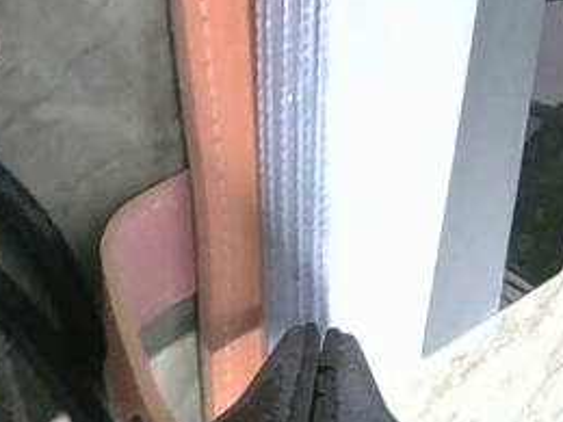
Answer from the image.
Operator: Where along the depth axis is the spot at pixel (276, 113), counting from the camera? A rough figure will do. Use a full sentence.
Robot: From the viewpoint of this photo, the spot at pixel (276, 113) is 13 cm away.
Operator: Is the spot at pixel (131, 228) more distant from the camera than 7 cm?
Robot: yes
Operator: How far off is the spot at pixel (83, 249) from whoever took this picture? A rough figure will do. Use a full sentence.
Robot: The z-distance from the camera to the spot at pixel (83, 249) is 13 cm.
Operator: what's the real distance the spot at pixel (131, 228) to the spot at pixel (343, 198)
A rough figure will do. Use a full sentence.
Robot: The spot at pixel (131, 228) and the spot at pixel (343, 198) sit about 3 cm from each other.
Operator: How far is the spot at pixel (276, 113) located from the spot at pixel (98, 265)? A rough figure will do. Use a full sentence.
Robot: The spot at pixel (98, 265) lies at a distance from the spot at pixel (276, 113) of about 3 cm.
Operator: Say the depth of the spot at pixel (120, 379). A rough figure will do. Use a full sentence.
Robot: The distance between the lens and the spot at pixel (120, 379) is 14 cm.
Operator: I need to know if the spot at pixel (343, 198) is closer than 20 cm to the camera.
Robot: yes
